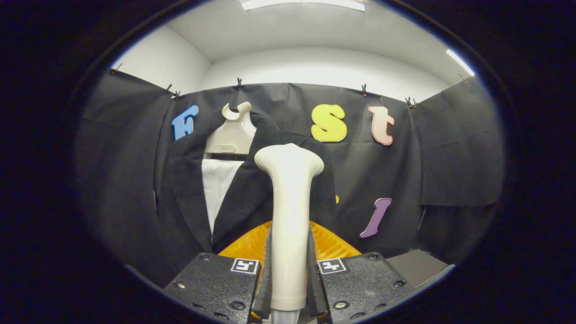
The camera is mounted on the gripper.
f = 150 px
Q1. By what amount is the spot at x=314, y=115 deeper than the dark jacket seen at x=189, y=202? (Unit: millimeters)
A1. 522 mm

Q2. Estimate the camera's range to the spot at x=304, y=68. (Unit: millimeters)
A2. 908 mm

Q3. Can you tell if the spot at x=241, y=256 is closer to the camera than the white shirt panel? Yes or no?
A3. yes

